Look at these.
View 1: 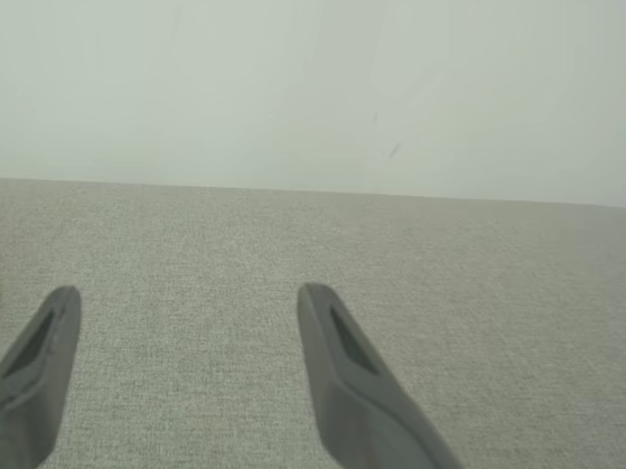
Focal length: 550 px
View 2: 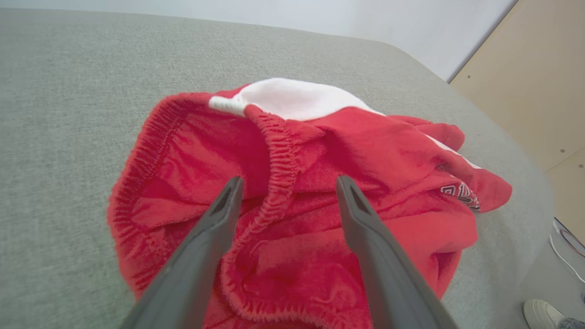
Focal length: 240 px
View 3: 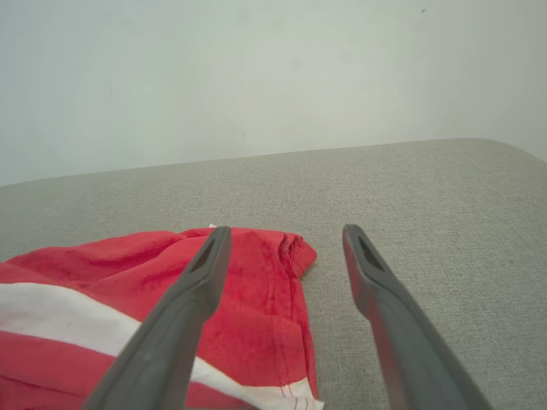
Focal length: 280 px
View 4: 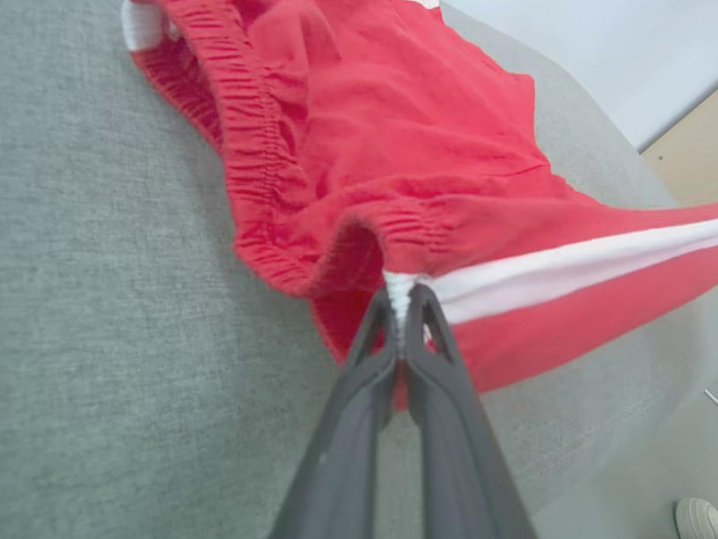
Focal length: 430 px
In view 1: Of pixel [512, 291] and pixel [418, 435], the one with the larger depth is pixel [512, 291].
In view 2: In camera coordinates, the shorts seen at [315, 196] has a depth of 14.1 centimetres.
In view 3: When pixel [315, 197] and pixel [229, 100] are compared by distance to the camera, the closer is pixel [315, 197].
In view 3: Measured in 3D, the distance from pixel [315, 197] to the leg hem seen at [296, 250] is 10.1 centimetres.
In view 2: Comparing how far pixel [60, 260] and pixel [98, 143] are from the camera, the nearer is pixel [60, 260].
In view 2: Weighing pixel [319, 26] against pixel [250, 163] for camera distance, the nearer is pixel [250, 163].
